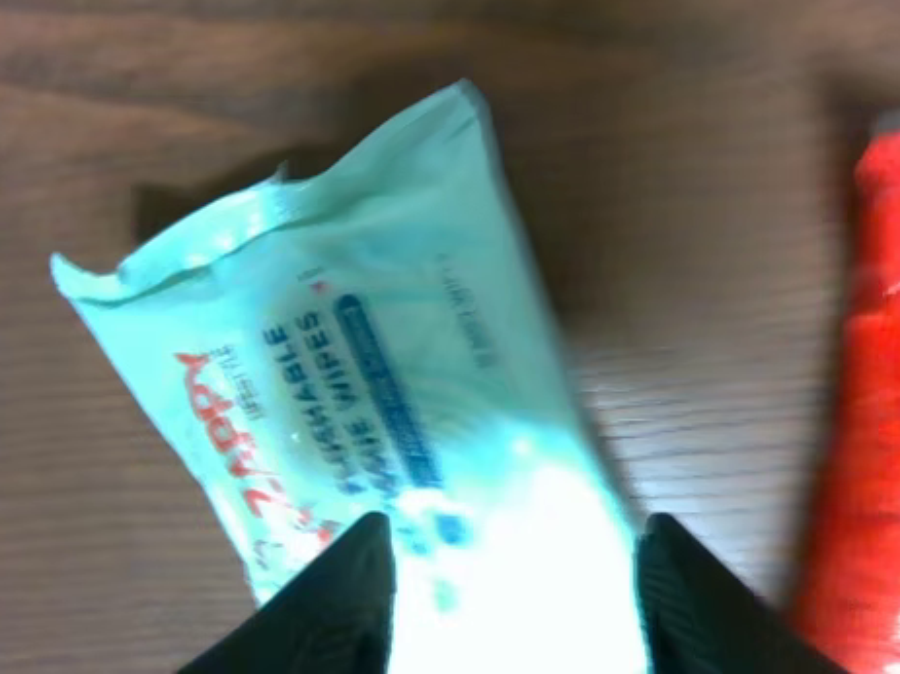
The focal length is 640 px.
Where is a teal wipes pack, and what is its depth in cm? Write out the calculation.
Pixel: (324, 332)
Edges: (218, 519), (564, 371)
Size in pixels = √((564 - 218)² + (519 - 371)²) = 376 px
Real size ≈ 6.8 cm
Depth = focal length · real size / size in pixels = 640 · 6.8 / 376 = 11.6 cm
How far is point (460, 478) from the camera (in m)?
0.111
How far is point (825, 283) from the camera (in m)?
0.130
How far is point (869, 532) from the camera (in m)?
0.120
